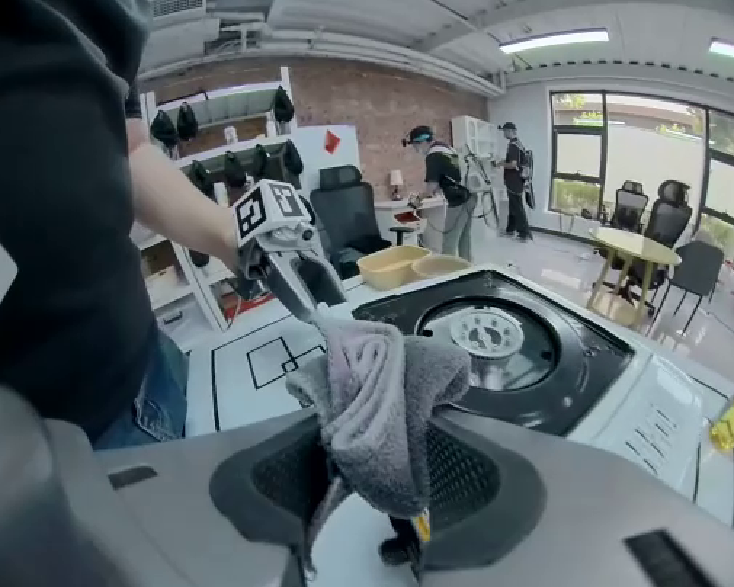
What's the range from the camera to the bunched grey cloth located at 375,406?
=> approx. 7 cm
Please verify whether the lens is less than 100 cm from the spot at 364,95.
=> no
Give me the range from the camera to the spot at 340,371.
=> approx. 8 cm
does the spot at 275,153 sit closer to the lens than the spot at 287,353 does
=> no
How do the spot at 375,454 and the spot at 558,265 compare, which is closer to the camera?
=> the spot at 375,454
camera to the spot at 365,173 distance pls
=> approx. 259 cm
